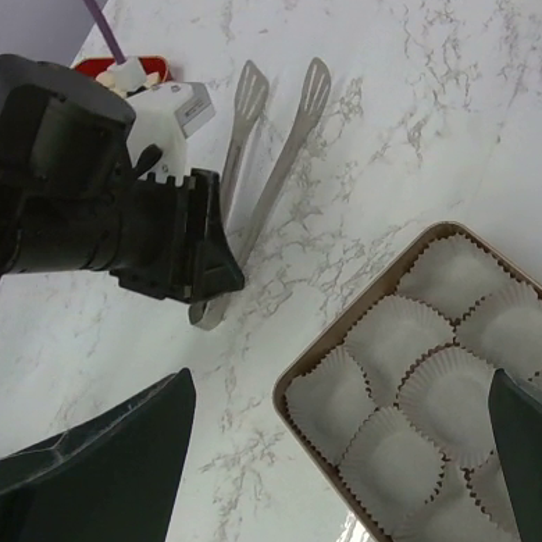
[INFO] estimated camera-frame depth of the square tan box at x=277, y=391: 15 in
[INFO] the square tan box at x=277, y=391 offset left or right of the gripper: left 2 in
